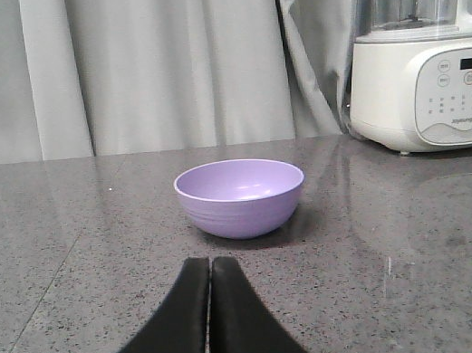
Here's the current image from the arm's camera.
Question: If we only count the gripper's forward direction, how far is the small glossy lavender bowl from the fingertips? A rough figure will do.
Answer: about 27 centimeters

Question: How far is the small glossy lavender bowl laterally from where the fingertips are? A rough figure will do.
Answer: right 1 centimeter

